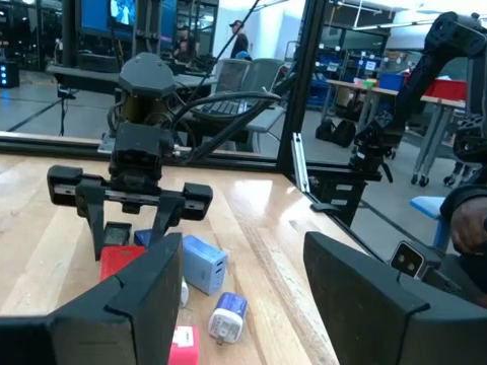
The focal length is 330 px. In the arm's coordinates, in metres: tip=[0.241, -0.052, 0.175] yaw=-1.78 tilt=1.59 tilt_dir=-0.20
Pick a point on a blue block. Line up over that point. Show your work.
Blue block: pixel (203, 259)
Where the gripper would land: below the picture
Gap right in the picture ≈ -0.002 m
Gap up in the picture ≈ 0.211 m
Picture right, in the arm's axes = (cos(yaw), sin(yaw)) = (cos(-1.78), sin(-1.78)) = (-0.208, -0.978)
Picture up, in the arm's axes = (-sin(yaw), cos(yaw)) = (0.978, -0.208)
Move = gap right × picture right + gap up × picture up = -0.002 × (-0.208, -0.978) + 0.211 × (0.978, -0.208) = (0.207, -0.042) m
New position = tip + move = (0.241, -0.052) + (0.207, -0.042) = (0.448, -0.094) m
Length of the move = √(0.207² + (-0.042)²) = 0.211 m
Lined up to begin with (within 0.02 m)? 0.211 ≥ 0.02, so no
